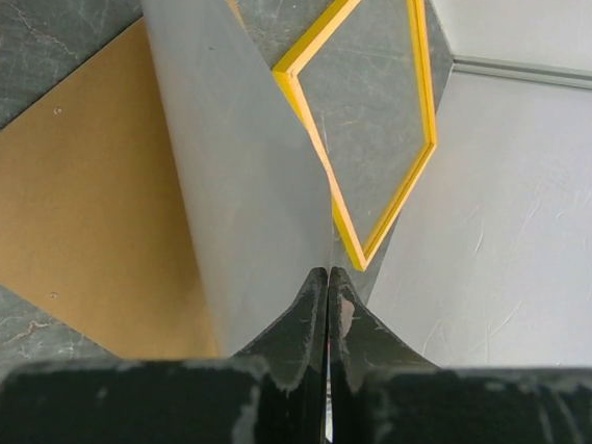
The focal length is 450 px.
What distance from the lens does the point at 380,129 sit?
0.740 m

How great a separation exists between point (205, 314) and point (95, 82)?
278mm

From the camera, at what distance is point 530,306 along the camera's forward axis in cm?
80.6

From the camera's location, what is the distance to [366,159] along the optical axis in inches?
28.94

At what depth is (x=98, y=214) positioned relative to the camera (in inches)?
15.01

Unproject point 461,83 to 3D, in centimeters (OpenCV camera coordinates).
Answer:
(36.4, -30.5, 95.8)

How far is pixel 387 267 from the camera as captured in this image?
0.957m

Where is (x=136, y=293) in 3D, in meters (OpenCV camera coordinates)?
(-0.148, 0.067, 0.436)

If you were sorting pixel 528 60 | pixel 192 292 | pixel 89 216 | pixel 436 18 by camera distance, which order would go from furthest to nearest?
pixel 528 60
pixel 436 18
pixel 192 292
pixel 89 216

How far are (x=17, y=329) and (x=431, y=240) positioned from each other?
2.467 ft

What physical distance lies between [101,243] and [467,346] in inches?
27.94

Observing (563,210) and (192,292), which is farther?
(563,210)

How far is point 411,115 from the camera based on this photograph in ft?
2.702

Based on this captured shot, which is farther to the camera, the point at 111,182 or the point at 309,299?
the point at 111,182

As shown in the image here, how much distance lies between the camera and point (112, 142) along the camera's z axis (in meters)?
0.372

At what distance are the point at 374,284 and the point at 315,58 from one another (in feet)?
1.758

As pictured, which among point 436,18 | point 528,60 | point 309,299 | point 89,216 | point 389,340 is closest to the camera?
point 389,340

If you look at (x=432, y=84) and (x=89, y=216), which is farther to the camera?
(x=432, y=84)

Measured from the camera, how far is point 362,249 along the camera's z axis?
2.654 ft

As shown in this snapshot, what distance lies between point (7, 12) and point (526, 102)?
886 mm

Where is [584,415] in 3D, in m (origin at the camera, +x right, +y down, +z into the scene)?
(0.020, 0.014, 0.030)

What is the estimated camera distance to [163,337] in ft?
1.579

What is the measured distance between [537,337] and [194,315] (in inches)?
24.89
